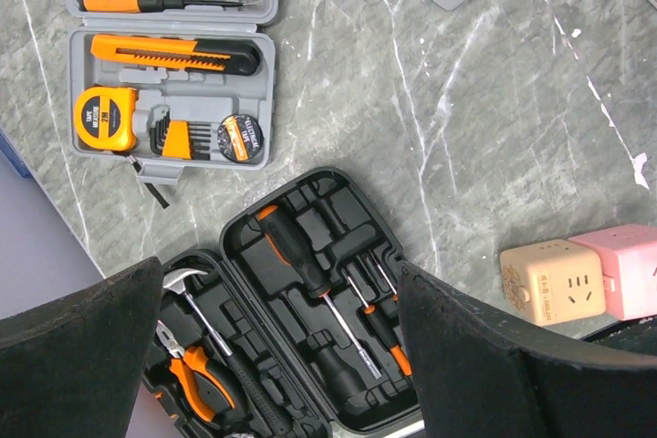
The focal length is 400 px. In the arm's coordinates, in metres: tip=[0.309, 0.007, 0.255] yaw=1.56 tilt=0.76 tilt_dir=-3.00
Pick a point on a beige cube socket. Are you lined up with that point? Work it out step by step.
Beige cube socket: at (553, 273)
Going straight down, the gripper lands at: (324, 207)
Offset right in the image ≈ 0.188 m
Offset up in the image ≈ -0.044 m
Image right, in the arm's axes = (cos(yaw), sin(yaw)) = (cos(1.56), sin(1.56)) = (0.011, 1.000)
Image up, in the arm's axes = (-sin(yaw), cos(yaw)) = (-1.000, 0.011)
Move = offset right × image right + offset up × image up = 0.188 × (0.011, 1.000) + (-0.044) × (-1.000, 0.011) = (0.046, 0.188) m
New position = tip + move = (0.309, 0.007) + (0.046, 0.188) = (0.355, 0.195) m
Length of the move = √(0.046² + 0.188²) = 0.194 m
Lined up (within 0.02 m)? 0.194 ≥ 0.02, so no
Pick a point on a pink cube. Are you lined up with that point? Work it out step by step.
Pink cube: at (641, 269)
Going straight down, the gripper lands at: (324, 207)
Offset right in the image ≈ 0.250 m
Offset up in the image ≈ -0.036 m
Image right, in the arm's axes = (cos(yaw), sin(yaw)) = (cos(1.56), sin(1.56)) = (0.011, 1.000)
Image up, in the arm's axes = (-sin(yaw), cos(yaw)) = (-1.000, 0.011)
Move = offset right × image right + offset up × image up = 0.250 × (0.011, 1.000) + (-0.036) × (-1.000, 0.011) = (0.039, 0.250) m
New position = tip + move = (0.309, 0.007) + (0.039, 0.250) = (0.348, 0.257) m
Length of the move = √(0.039² + 0.250²) = 0.253 m
Lined up (within 0.02 m)? 0.253 ≥ 0.02, so no
